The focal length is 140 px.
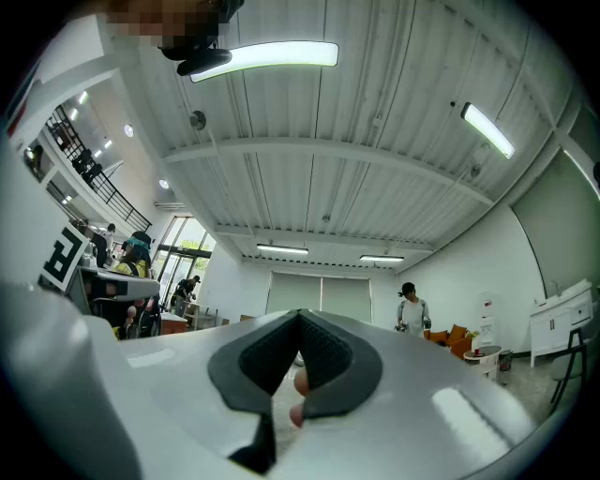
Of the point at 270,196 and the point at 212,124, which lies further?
the point at 270,196

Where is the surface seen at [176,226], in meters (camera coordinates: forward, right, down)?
(5.300, -5.708, -0.753)

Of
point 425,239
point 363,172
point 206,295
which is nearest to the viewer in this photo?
point 363,172

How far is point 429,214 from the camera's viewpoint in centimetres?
202.9

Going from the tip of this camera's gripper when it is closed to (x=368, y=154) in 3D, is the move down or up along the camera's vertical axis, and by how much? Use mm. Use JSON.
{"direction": "up", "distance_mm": 951}

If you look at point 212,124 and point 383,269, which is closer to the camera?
point 212,124

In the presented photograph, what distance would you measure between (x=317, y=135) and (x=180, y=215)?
7158 mm

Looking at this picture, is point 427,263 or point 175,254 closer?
point 427,263

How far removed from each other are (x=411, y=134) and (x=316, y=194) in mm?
1421

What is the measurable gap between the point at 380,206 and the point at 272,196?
173.0 centimetres

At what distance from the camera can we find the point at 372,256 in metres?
2.920

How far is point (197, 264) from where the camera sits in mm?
4647

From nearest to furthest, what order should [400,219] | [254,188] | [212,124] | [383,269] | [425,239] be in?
[212,124], [254,188], [400,219], [425,239], [383,269]

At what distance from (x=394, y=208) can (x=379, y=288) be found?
3202mm

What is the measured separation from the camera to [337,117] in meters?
1.095

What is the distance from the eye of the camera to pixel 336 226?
104.82 inches

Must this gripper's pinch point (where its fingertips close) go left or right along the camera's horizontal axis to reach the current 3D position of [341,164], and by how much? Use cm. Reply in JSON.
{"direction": "right", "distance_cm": 50.3}

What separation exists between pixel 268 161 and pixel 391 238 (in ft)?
9.409

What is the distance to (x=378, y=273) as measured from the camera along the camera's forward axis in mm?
4468

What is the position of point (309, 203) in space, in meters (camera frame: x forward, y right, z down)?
(2.205, 0.146, -0.617)

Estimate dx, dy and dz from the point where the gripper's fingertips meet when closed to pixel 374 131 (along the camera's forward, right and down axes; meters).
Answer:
(1.040, 0.769, -1.200)

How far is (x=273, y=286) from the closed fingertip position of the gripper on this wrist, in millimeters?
4613

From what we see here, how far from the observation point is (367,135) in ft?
3.952

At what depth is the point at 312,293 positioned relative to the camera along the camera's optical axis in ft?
14.278

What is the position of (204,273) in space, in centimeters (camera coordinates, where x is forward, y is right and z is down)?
(429.7, -329.9, 105.3)

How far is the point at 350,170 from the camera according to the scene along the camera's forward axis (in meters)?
1.606

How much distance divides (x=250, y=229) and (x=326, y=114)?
7.156 ft
